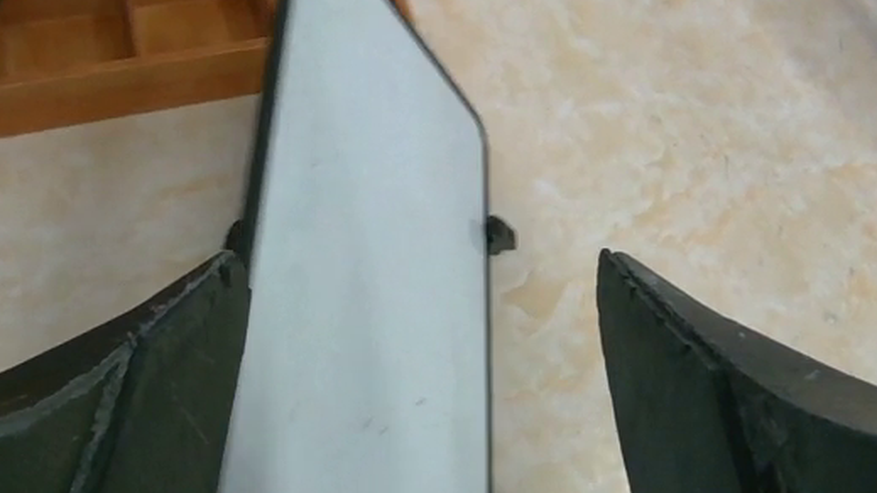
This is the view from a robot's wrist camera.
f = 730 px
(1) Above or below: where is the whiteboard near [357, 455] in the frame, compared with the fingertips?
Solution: below
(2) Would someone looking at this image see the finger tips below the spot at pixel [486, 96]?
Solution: yes
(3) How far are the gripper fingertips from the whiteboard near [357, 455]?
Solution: around 134 millimeters
